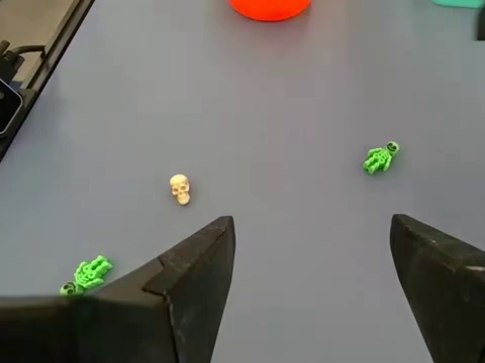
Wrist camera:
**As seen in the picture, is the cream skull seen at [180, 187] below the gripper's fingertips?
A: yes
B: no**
B: no

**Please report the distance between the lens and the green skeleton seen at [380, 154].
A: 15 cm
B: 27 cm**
B: 27 cm

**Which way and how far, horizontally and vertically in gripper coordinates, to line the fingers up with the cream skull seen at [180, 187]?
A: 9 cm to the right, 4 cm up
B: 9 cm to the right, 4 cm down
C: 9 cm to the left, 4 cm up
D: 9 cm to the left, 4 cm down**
D: 9 cm to the left, 4 cm down

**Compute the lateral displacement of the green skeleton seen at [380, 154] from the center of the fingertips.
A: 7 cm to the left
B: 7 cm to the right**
B: 7 cm to the right

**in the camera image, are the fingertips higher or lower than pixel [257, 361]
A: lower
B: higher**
B: higher

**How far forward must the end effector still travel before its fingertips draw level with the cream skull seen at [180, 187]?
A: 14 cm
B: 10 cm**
A: 14 cm

